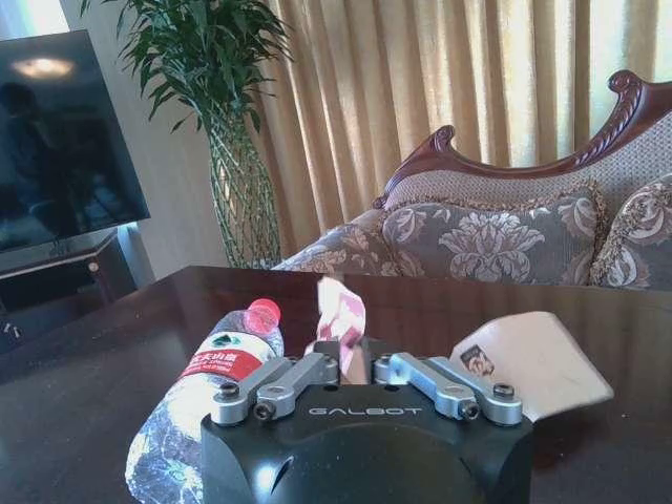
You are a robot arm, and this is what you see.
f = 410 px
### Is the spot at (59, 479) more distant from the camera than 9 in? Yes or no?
yes

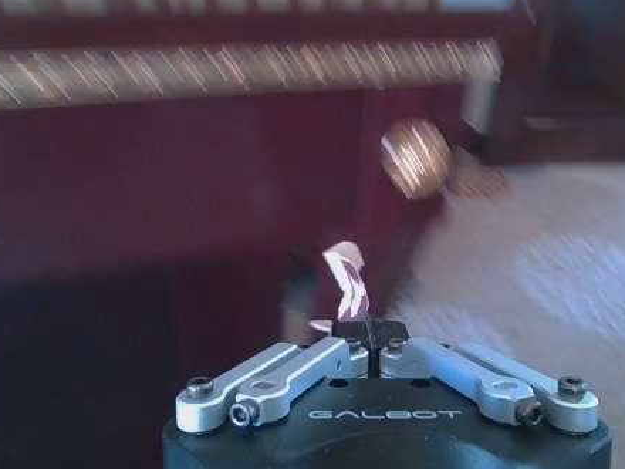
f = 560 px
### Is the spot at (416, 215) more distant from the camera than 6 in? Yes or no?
yes

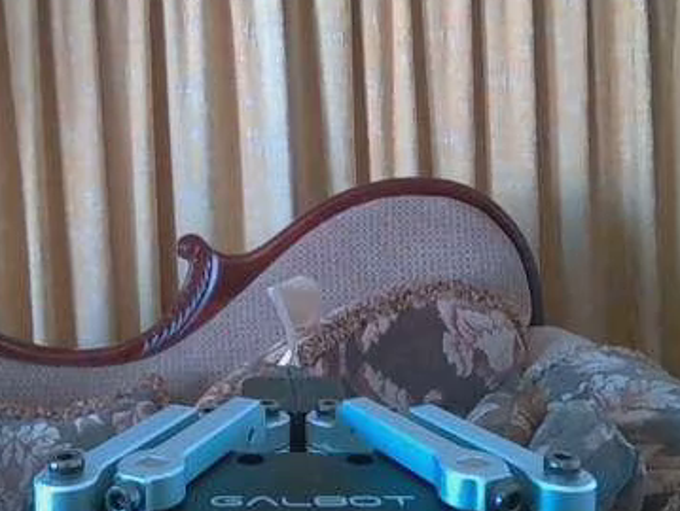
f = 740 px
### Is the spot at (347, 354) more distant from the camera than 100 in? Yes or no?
no

